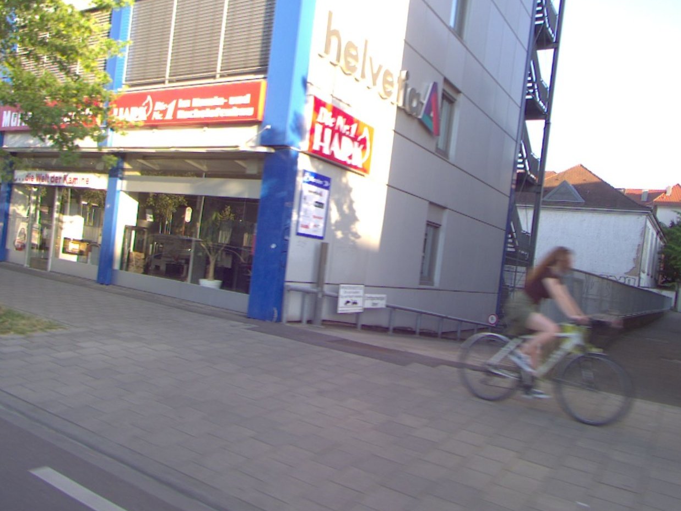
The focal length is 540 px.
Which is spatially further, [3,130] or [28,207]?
[28,207]

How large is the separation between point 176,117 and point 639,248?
156 ft

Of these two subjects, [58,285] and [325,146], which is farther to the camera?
[58,285]

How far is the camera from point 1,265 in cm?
1533

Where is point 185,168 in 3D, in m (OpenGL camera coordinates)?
(-3.82, 2.06, -13.60)

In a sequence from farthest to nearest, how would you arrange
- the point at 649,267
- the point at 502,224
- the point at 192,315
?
the point at 649,267, the point at 502,224, the point at 192,315

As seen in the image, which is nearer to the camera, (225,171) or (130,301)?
(130,301)

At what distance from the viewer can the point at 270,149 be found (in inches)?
392

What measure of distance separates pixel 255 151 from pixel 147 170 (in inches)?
261

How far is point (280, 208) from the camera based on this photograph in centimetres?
989

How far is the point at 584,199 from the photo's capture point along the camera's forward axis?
52.0 m

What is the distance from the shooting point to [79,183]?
13.6 m

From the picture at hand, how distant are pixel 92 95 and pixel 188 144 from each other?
3184 mm

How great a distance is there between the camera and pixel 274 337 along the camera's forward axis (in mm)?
8429

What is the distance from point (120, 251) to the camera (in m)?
13.2

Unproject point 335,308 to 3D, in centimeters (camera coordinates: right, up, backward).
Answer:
(-9, -110, -1152)

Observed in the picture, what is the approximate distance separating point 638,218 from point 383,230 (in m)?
43.8

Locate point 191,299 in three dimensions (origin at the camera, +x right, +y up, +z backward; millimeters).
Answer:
(-3144, -884, -11544)

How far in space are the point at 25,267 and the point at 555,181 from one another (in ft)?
172

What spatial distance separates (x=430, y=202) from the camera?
14934mm

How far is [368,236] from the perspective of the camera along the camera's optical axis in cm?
1238

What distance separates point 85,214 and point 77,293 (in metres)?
6.47

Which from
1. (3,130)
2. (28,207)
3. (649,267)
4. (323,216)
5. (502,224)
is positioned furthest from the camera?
(649,267)
